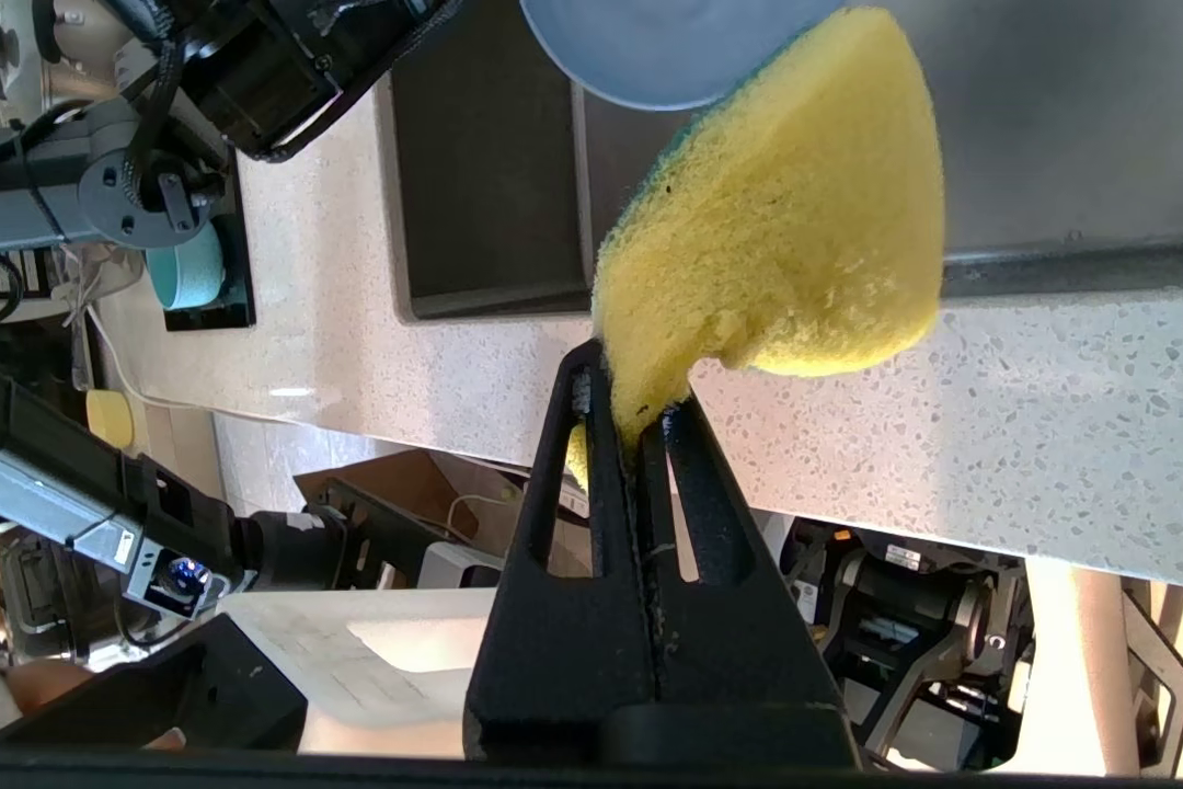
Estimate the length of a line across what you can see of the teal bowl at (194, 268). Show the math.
Real size ≈ 9.2 cm
Endpoints: (153, 287), (222, 256)
Size in the image = √((222 − 153)² + (287 − 256)²) = 76 px
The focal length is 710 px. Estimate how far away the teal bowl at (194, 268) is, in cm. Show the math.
Depth = focal length × real size / size in the image = 710 × 9.2 / 76 = 85.9 cm
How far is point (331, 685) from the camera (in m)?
0.294
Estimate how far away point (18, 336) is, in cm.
120.1
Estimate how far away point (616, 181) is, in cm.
67.2
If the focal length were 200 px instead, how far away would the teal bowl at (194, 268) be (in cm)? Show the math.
Depth = focal length × real size / size in the image = 200 × 9.2 / 76 = 24.2 cm
